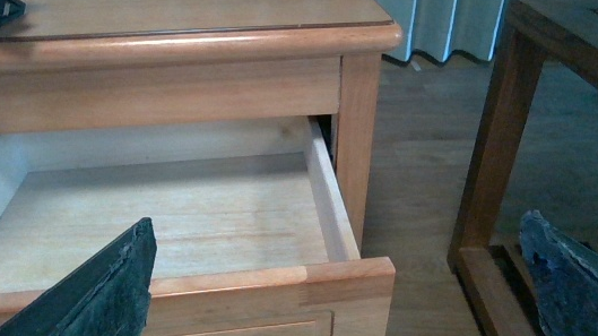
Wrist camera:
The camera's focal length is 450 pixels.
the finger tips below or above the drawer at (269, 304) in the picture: above
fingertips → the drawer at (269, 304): 19.6 centimetres
